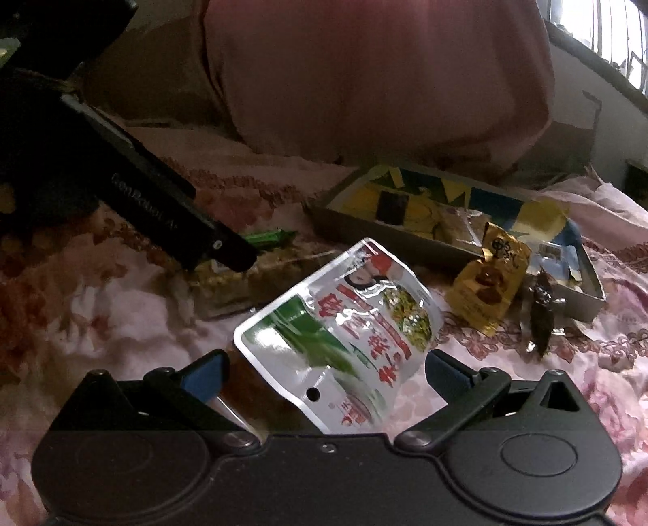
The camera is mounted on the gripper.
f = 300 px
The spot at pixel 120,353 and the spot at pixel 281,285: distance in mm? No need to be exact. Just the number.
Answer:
127
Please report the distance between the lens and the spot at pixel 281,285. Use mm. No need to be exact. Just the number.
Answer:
226
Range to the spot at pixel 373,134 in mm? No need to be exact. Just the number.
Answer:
630
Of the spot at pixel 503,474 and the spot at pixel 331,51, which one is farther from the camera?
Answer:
spot at pixel 331,51
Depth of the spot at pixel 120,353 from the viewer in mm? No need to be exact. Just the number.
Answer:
132
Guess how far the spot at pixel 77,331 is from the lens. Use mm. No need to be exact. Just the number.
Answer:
142
